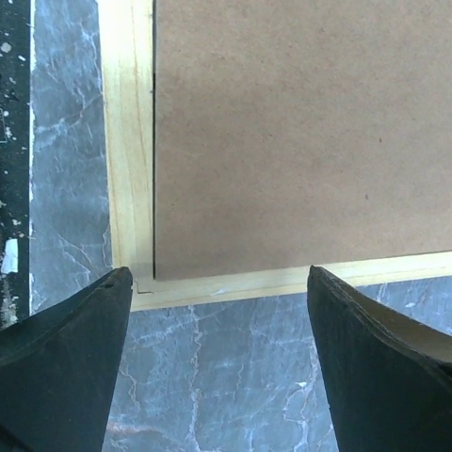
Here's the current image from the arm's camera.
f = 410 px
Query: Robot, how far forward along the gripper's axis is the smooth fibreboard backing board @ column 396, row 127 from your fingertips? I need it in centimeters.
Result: about 5.9 cm
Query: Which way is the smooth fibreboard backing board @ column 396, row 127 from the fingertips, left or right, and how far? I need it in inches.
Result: right 3.0 in
